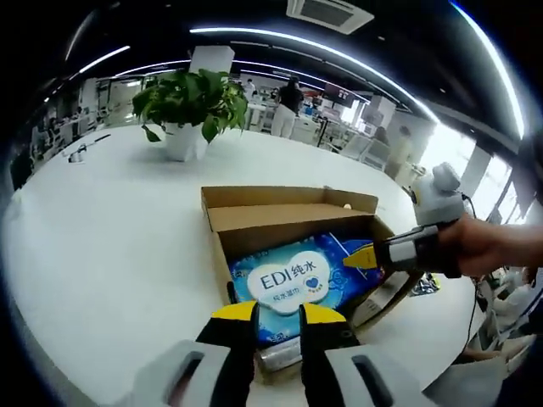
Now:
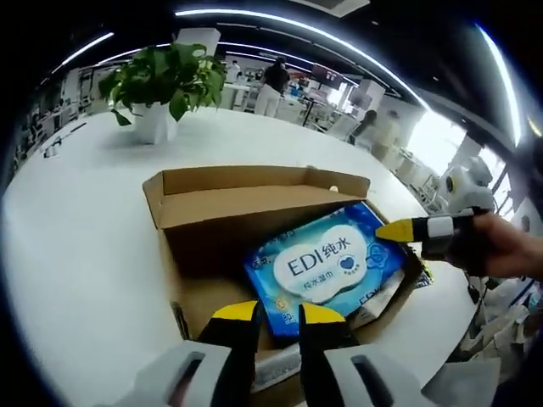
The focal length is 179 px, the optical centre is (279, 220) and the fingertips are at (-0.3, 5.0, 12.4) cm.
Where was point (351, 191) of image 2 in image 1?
[362, 208]
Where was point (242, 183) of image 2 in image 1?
[269, 201]
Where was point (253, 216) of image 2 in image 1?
[284, 227]
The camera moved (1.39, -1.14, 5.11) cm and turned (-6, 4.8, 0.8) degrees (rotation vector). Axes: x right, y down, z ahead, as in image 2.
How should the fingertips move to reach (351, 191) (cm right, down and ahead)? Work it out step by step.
Same point in image 1: (362, 208)
Lens distortion: small
Without the rotation = (362, 208) rotated by (6, -4.8, -0.8) degrees = (345, 189)
Disparity in x = 345 - 351 = -6 px, too small to triangulate
Estimated depth ≈ 30.2 cm
Right of the camera ≈ 13.0 cm
Down from the camera ≈ -5.3 cm
Offset = (right, down, depth) - fingertips = (13.0, -5.3, 30.2) - (-0.3, 5.0, 12.4) = (13.3, -10.3, 17.8) cm
Would closing now pinch that exact spot? no
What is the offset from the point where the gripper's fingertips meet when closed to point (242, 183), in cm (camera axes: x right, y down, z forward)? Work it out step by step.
Same point in image 1: (269, 201)
Lens distortion: too large to triangulate
Estimated depth ≈ 30.7 cm
Right of the camera ≈ -6.6 cm
Down from the camera ≈ -6.5 cm
Offset = (right, down, depth) - fingertips = (-6.6, -6.5, 30.7) - (-0.3, 5.0, 12.4) = (-6.3, -11.5, 18.3) cm
Would closing now pinch that exact spot? no
